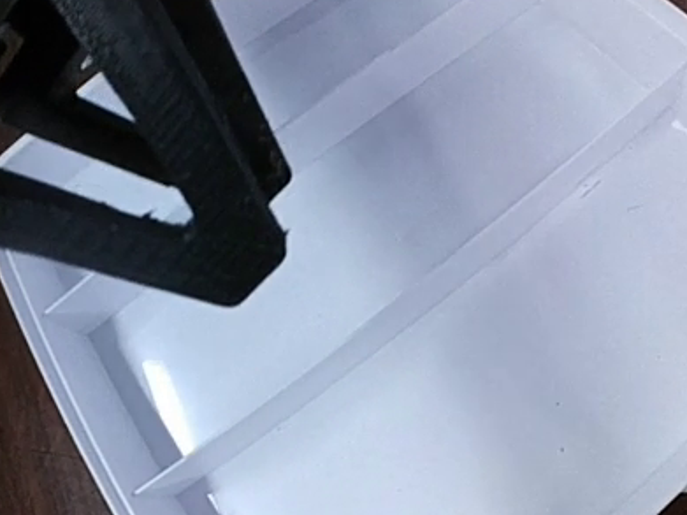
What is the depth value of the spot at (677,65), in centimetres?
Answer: 20.9
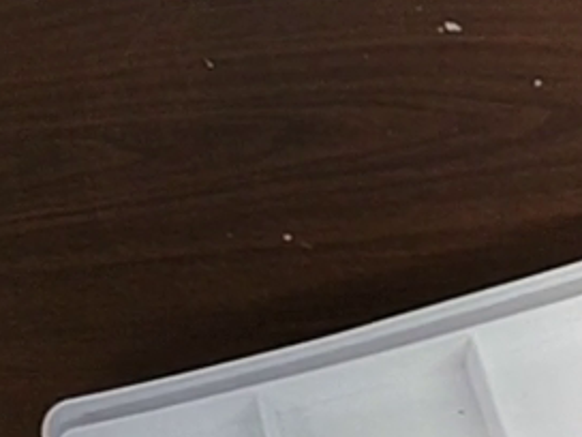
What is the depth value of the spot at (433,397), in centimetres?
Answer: 27.3
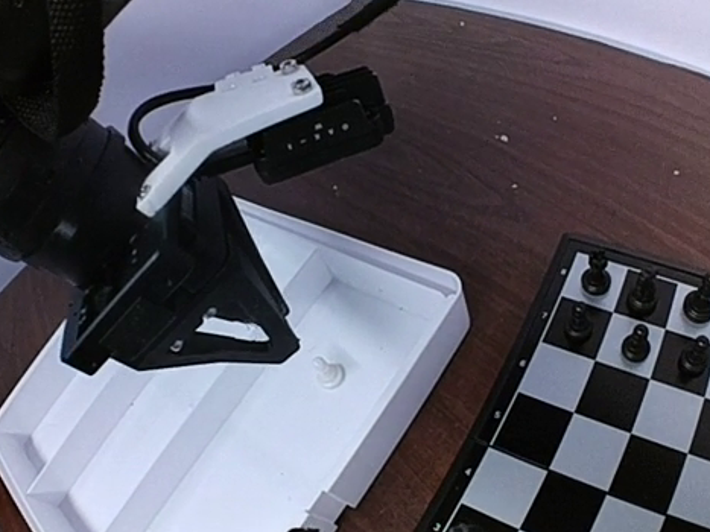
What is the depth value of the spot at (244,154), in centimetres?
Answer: 18.1
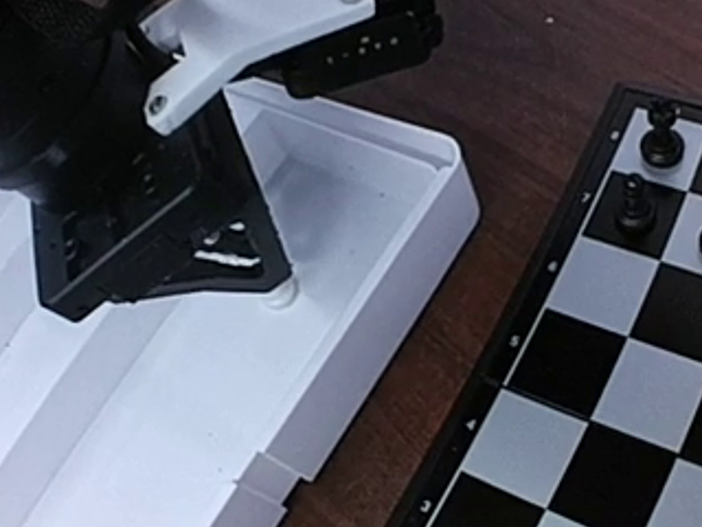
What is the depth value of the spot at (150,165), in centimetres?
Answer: 20.3
